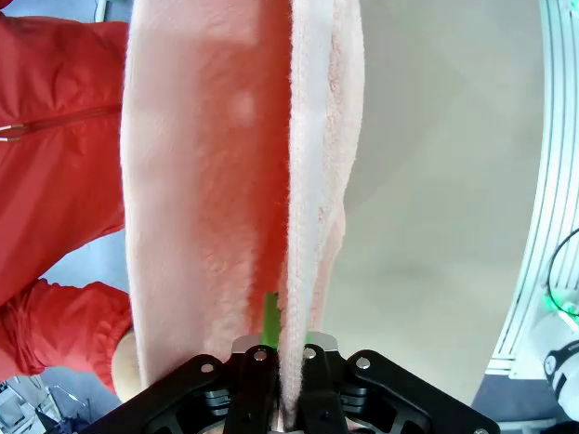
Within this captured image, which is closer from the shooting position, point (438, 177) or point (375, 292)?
point (438, 177)

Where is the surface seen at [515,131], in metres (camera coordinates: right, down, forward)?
(0.333, -0.127, 0.409)

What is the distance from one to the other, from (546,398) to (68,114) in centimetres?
251.8

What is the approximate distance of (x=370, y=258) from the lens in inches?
20.27

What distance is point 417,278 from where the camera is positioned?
501mm

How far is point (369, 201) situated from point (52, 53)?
0.486 meters

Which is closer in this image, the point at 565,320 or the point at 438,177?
the point at 438,177

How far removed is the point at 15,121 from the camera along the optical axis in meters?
0.281

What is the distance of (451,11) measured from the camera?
393 millimetres

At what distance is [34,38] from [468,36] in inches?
22.96

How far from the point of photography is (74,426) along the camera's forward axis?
227.3 cm

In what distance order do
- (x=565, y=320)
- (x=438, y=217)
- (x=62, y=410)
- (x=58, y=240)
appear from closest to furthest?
(x=58, y=240) → (x=438, y=217) → (x=565, y=320) → (x=62, y=410)

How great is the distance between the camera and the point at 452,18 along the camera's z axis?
395 millimetres

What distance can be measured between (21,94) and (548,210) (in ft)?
2.874

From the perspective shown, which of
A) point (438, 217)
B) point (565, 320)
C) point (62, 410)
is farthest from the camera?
point (62, 410)

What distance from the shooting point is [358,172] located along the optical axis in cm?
48.9

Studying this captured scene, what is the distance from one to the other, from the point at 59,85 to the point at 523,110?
2.085 feet

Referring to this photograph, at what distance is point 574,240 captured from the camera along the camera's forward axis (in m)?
0.529

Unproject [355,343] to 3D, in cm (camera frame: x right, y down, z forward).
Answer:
(11.6, 22.1, 55.6)

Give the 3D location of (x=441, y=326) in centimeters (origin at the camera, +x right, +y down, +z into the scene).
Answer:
(25.6, 18.3, 50.7)

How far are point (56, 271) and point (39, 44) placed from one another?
2426 mm

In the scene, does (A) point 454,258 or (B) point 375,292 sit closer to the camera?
(A) point 454,258

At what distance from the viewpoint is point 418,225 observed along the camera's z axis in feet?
1.583
